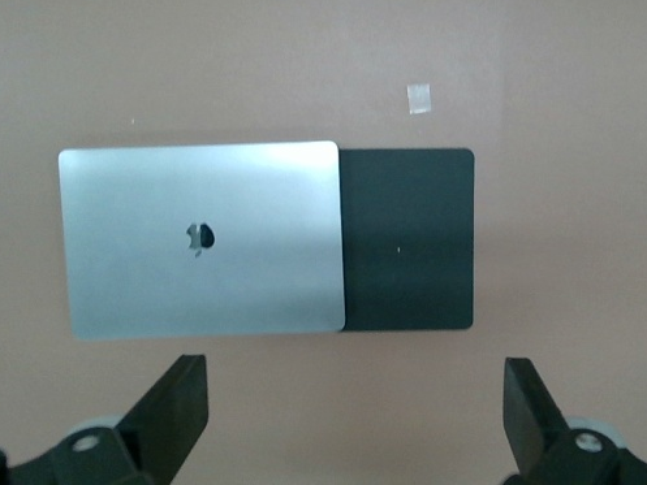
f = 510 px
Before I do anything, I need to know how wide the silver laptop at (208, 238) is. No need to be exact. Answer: That'd be about 0.21 metres.
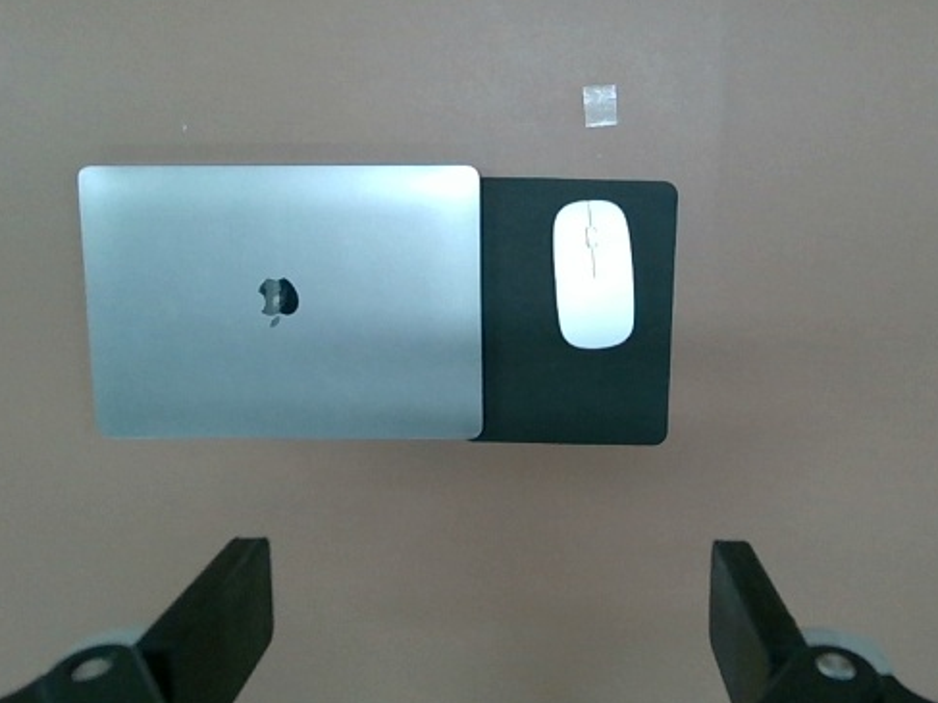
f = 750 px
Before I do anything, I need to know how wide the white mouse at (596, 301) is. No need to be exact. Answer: That'd be about 0.06 metres.
